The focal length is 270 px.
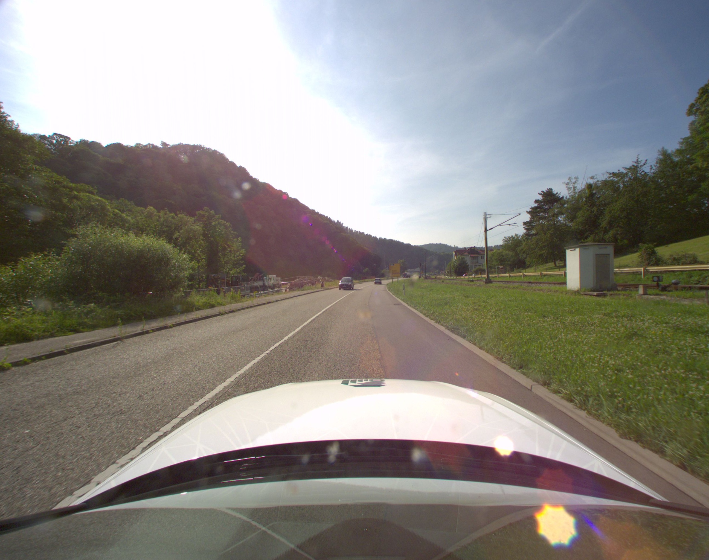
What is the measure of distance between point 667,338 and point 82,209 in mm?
34658

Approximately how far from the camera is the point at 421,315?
1068cm

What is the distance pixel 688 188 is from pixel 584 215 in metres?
12.3

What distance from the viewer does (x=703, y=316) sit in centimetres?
696

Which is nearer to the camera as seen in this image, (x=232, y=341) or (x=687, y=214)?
(x=232, y=341)

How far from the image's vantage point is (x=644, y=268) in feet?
63.0

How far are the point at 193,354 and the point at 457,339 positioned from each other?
19.5 feet

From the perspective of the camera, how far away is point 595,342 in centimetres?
517

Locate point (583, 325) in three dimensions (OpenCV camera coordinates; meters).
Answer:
(5.75, 1.19, 6.82)

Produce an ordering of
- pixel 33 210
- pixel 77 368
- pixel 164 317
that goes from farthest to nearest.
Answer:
pixel 33 210
pixel 164 317
pixel 77 368

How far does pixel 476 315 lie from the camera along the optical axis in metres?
8.84

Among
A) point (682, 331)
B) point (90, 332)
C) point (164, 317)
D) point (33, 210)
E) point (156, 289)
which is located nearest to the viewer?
point (682, 331)

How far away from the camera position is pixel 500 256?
2894 inches

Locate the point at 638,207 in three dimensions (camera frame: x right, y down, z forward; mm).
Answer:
(42332, -10553, 40210)

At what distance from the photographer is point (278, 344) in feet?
21.0

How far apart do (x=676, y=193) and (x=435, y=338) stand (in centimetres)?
5237

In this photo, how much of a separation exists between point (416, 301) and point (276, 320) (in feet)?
25.9

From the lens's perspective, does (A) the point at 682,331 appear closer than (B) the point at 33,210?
Yes

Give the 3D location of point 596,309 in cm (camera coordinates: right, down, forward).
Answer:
(802, 104, 898)

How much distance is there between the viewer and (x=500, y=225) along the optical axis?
28.2 m

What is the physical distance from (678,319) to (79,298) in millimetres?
19691

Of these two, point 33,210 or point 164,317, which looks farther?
point 33,210

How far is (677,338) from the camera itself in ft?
16.8
